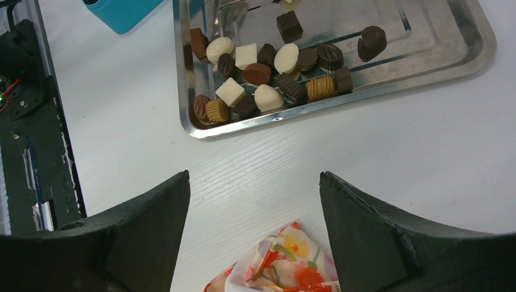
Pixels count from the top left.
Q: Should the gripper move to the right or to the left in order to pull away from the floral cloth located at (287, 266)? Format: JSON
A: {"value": "left"}
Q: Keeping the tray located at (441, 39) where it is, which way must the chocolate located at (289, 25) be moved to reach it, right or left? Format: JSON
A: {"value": "right"}
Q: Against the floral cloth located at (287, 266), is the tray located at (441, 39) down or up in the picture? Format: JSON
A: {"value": "up"}
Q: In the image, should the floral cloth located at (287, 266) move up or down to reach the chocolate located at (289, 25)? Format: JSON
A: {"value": "up"}
